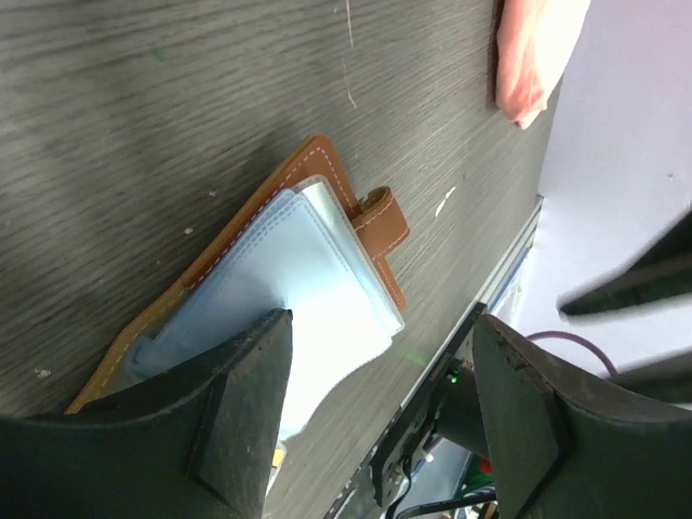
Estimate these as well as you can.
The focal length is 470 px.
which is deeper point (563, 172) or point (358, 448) point (563, 172)
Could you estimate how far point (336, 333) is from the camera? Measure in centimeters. 16.4 centimeters
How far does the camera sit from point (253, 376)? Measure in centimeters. 10.6 centimeters
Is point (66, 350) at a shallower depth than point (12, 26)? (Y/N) N
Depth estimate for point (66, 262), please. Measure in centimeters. 10.2 centimeters
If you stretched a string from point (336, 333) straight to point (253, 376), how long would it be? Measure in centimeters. 6.0 centimeters
